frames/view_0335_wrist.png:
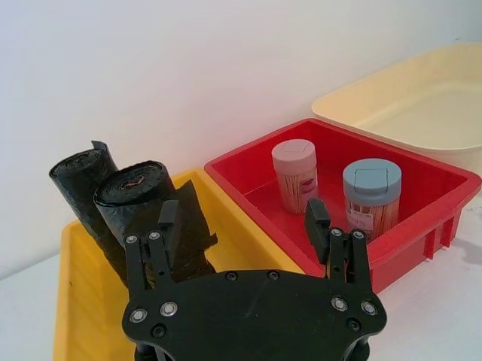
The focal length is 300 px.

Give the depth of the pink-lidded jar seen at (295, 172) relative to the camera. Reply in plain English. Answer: 35.4 cm from the camera.
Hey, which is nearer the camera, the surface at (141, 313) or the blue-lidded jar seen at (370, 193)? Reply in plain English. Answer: The surface at (141, 313) is in front.
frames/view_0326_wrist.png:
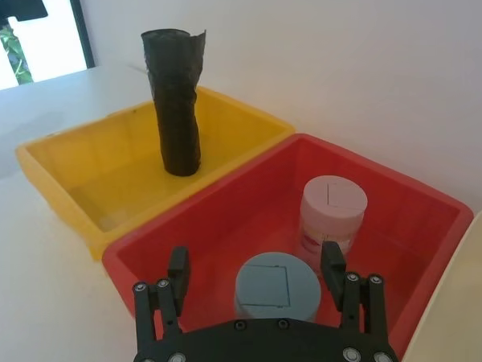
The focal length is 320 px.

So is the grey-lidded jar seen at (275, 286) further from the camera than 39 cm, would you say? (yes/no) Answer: no
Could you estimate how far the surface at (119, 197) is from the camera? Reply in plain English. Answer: Its depth is about 36.0 cm.
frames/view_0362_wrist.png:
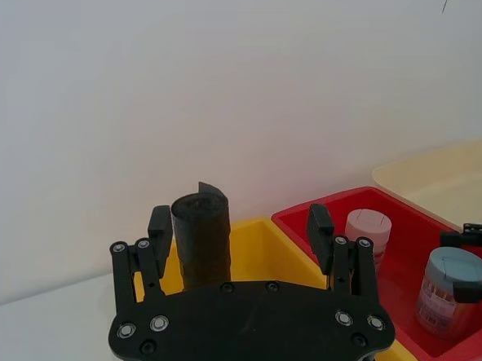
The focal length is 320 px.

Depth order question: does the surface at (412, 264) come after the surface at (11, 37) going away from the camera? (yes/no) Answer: yes
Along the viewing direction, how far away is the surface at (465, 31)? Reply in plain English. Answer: The camera is 53.5 cm from the surface at (465, 31).
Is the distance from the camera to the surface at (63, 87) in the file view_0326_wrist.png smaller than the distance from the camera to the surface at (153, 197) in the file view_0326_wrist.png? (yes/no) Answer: no
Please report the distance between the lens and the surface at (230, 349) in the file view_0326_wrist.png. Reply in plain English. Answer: I'd estimate 10.4 cm.
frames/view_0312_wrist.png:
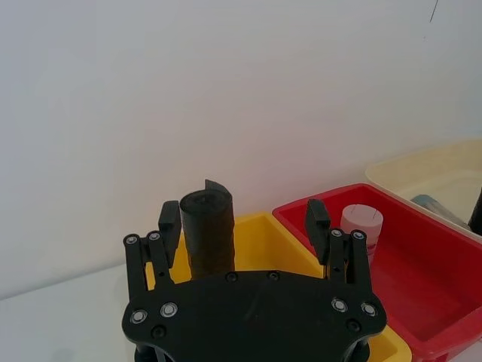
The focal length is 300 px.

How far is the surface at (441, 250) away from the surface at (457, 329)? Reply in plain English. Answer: Close to 16.2 cm.
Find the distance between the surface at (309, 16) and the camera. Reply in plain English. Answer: Looks like 40.3 cm.
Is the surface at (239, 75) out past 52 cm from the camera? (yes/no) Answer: no
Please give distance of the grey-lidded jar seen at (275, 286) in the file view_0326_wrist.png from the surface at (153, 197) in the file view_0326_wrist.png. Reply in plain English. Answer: My estimate is 21.8 cm.
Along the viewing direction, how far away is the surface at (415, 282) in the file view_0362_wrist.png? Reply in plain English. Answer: Close to 42.9 cm.
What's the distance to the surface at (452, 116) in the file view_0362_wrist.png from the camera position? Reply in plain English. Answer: About 61.6 cm from the camera.
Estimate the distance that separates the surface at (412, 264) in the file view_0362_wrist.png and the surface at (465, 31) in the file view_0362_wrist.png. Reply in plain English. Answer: approx 39.7 cm
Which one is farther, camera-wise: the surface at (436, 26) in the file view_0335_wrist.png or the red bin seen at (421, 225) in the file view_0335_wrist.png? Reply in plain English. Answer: I'd go with the surface at (436, 26) in the file view_0335_wrist.png.
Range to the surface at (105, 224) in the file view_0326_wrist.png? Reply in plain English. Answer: 33.0 cm from the camera.
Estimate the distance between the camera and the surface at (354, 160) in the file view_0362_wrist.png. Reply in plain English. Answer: 55.0 cm.
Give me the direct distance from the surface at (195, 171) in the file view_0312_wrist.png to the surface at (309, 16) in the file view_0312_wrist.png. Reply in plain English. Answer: Straight line: 26.6 cm.
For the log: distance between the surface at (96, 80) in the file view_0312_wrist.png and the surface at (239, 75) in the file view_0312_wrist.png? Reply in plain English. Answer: Best guess: 17.6 cm.
